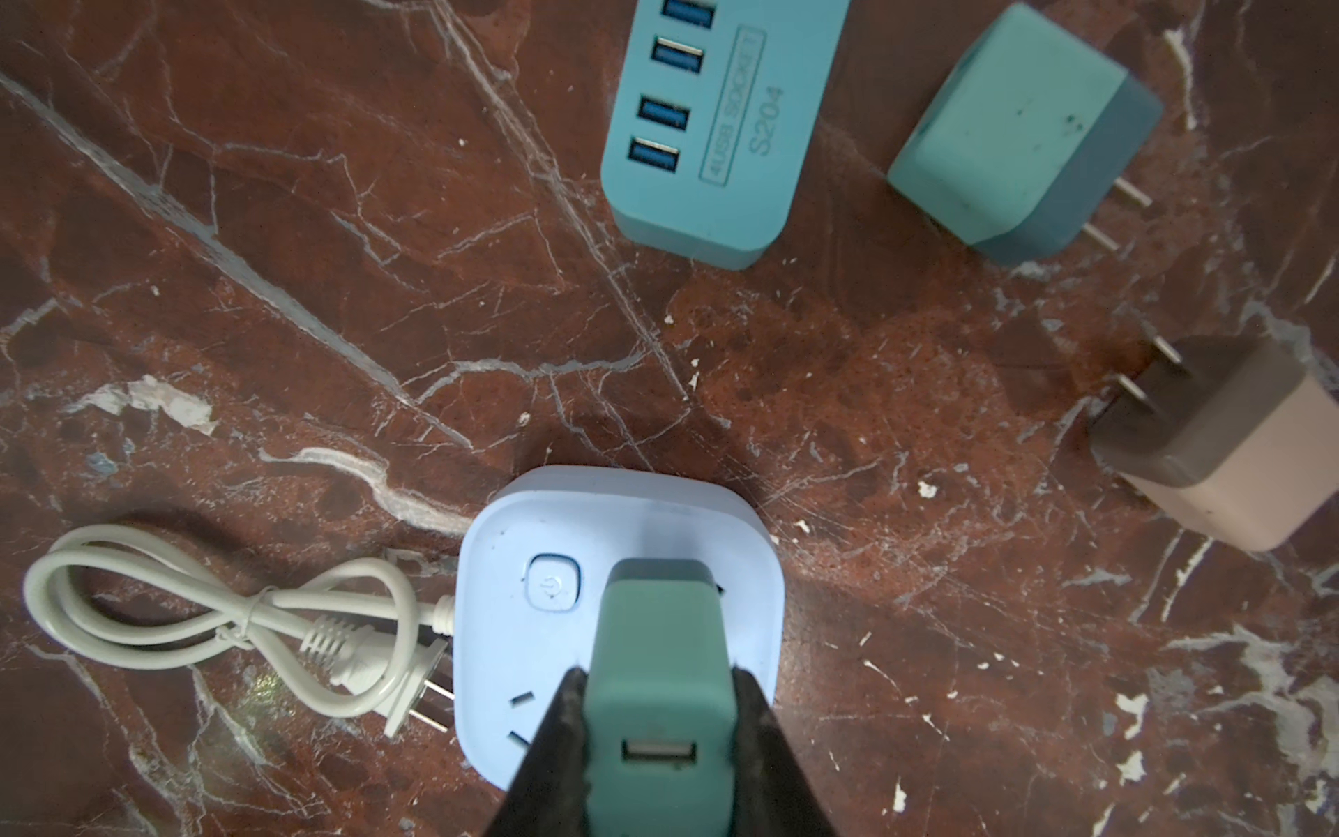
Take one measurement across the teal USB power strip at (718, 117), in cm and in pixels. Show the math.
Real size ≈ 4.9 cm
Edges: (617, 92), (809, 140)
Apparent size = sqrt((809 - 617)^2 + (140 - 92)^2) = 198 px
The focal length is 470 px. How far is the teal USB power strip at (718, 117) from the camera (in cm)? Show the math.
Depth = focal length * real size / apparent size = 470 * 4.9 / 198 = 11.6 cm
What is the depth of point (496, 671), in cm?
14.2
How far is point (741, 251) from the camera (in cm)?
12.2
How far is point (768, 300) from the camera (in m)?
0.152
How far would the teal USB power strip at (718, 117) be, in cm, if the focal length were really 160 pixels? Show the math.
Depth = focal length * real size / apparent size = 160 * 4.9 / 198 = 4.0 cm
